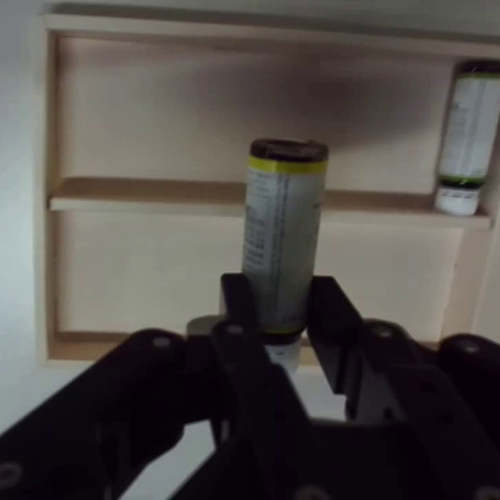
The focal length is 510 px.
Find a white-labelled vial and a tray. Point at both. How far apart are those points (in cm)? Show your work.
White-labelled vial: pixel (282, 236), depth: about 16.0 cm
Tray: pixel (42, 208), depth: about 25.9 cm
Offset across the image: about 10.5 cm
Depth offset = 25.9 - 16.0 = 9.9 cm
Distance = sqrt(offset across the image^2 + depth offset^2) = sqrt(10.5^2 + 9.9^2) = 14.4 cm
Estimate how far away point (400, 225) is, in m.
0.289
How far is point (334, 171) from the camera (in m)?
0.290
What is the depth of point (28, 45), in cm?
26.0
